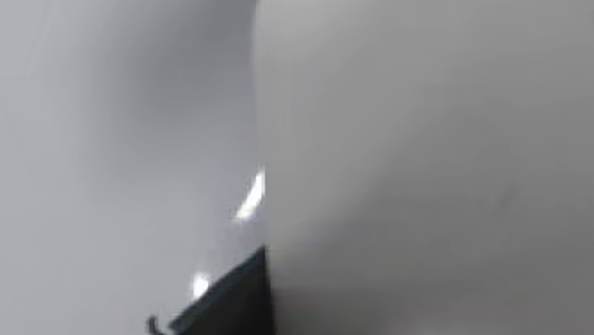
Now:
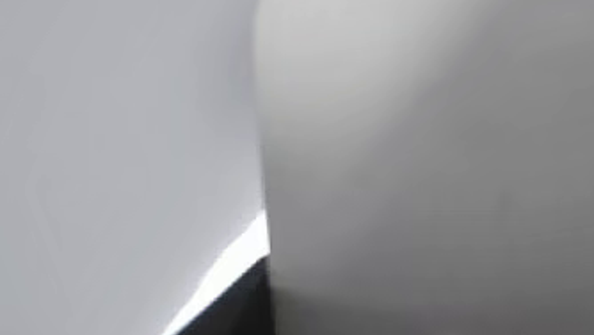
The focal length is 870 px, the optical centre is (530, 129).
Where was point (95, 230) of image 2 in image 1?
out of view
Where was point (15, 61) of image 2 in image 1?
out of view
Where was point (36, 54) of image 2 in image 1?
out of view
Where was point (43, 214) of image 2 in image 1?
out of view
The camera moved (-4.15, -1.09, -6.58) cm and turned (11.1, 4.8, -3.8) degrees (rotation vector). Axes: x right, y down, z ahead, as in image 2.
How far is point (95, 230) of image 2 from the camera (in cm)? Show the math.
In image 1: out of view, so can't triangulate
Depth by eye: about 19.1 cm
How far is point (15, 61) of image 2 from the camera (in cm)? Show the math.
In image 1: out of view, so can't triangulate
Depth by eye: about 18.3 cm
